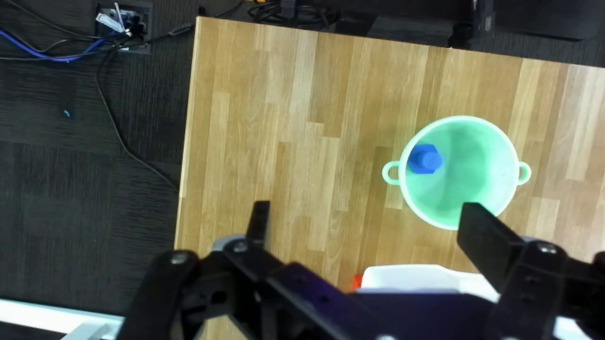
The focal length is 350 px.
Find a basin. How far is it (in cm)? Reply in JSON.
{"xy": [473, 174], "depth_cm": 52.1}
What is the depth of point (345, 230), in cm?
55.5
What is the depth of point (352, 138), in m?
0.533
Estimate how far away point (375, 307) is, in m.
0.085
